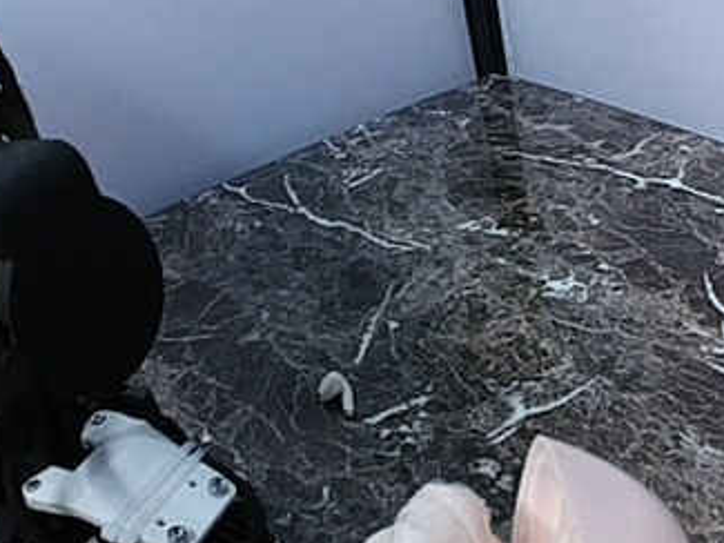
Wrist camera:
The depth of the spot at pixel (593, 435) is 36.6 cm.
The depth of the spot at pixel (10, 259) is 18.3 cm.
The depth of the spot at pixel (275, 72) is 80.8 cm.
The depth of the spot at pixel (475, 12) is 88.1 cm.
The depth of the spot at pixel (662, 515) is 7.7 cm.
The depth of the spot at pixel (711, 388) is 37.1 cm.
